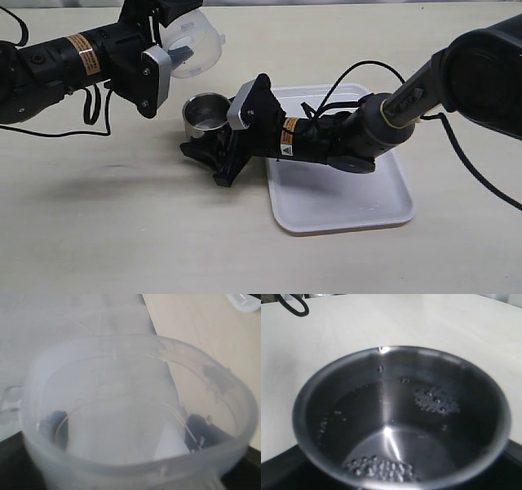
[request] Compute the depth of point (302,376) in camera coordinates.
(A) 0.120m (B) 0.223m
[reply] B
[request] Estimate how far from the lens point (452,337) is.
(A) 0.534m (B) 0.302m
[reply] B
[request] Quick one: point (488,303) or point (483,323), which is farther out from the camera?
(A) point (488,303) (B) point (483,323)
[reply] A
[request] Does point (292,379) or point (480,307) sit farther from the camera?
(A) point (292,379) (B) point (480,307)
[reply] B
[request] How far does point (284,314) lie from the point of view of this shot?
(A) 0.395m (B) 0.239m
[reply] A
